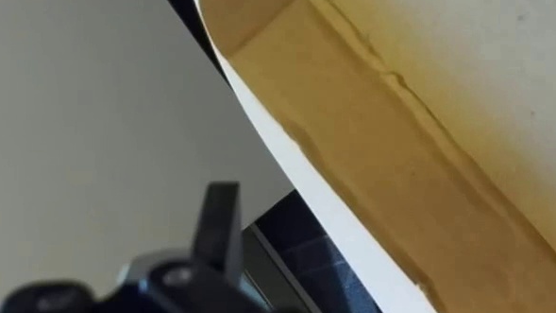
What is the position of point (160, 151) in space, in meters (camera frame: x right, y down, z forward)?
(-0.246, -0.011, 1.464)

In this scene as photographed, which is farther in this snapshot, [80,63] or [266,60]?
[80,63]

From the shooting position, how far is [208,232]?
0.13 metres

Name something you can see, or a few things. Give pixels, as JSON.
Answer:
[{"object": "lid", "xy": [515, 5]}]

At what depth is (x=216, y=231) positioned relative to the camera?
13.3 cm

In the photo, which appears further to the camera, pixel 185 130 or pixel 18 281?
pixel 185 130

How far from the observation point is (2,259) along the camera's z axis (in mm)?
1263

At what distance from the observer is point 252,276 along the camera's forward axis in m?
2.28

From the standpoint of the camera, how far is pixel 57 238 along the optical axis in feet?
4.33

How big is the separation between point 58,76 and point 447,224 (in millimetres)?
1283

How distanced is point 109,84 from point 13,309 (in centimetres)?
137.2

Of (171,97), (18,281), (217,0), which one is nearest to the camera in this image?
(217,0)

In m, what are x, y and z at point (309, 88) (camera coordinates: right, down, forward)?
(0.010, -0.022, 0.218)

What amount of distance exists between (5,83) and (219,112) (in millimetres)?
447

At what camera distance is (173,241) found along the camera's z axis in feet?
4.78

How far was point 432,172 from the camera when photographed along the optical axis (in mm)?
211

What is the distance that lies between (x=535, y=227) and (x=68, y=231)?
1230 millimetres

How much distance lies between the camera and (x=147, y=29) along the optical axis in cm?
149.8
